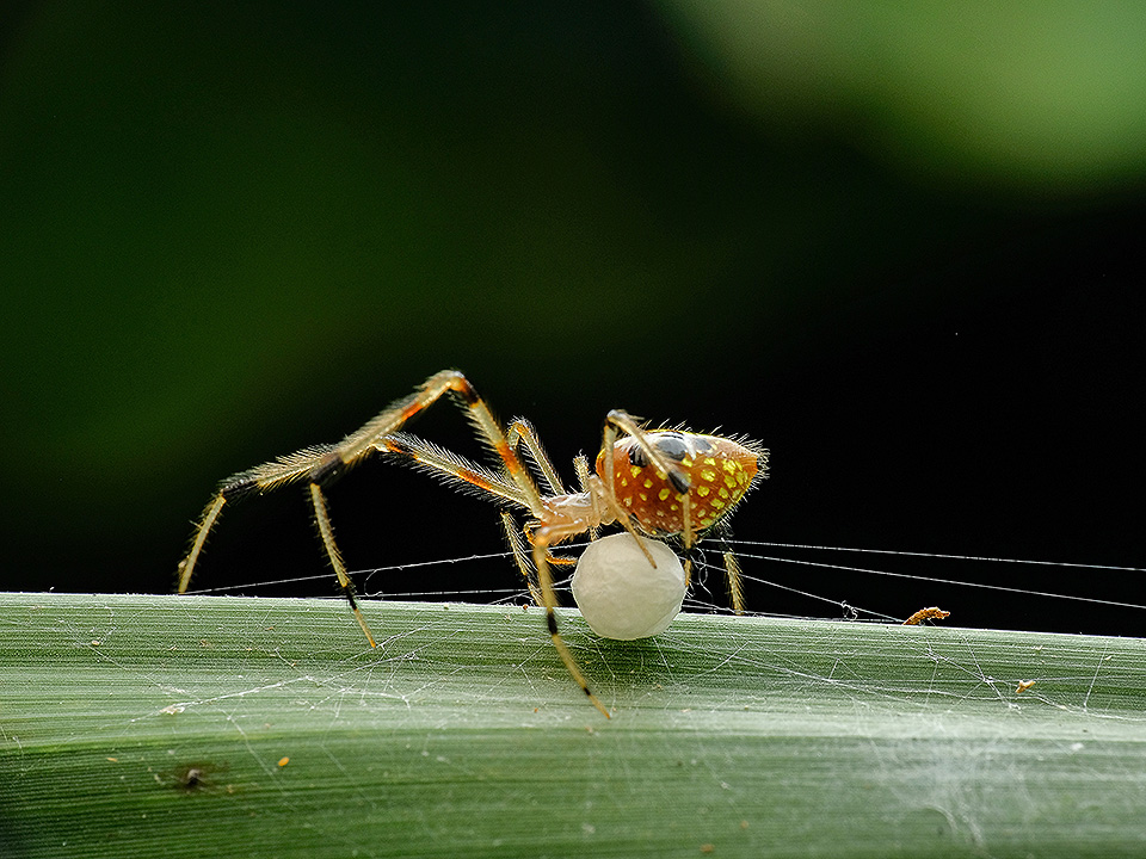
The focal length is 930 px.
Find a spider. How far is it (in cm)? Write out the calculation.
Pixel: (609, 494)
Endpoints: (222, 484), (766, 475)
Apparent span = √((766 - 222)² + (484 - 475)²) = 544 px
Actual span ≈ 1.1 cm
Depth = focal length × actual span / apparent span = 930 × 1.1 / 544 = 1.9 cm
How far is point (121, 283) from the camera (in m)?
0.021
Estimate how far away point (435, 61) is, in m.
0.021
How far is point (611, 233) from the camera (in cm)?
2.3
